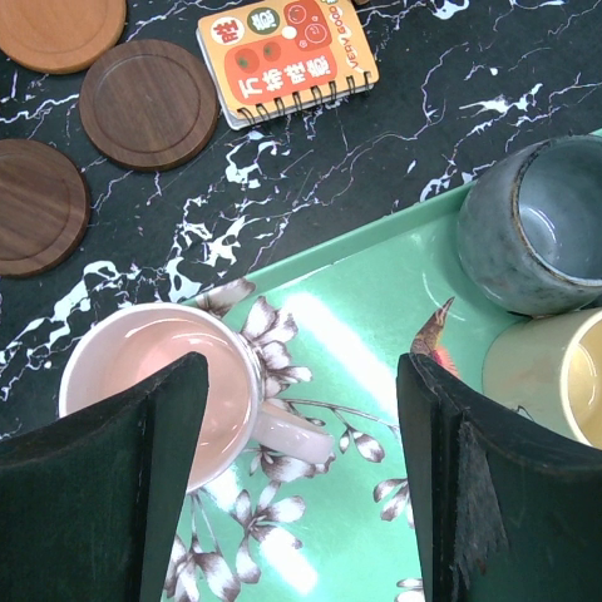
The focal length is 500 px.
Would choosing the notebook be an error if the request was for whichever of the notebook and the pink mug near 139,365 is further right in the image?
no

Mirror the photo across its vertical centre line. From the notebook, which way is the grey mug near 567,220 now, left or right?
left

Suppose I flip the picture like a mirror. Where does the grey mug near 567,220 land relative to the pink mug near 139,365: left or right?
left

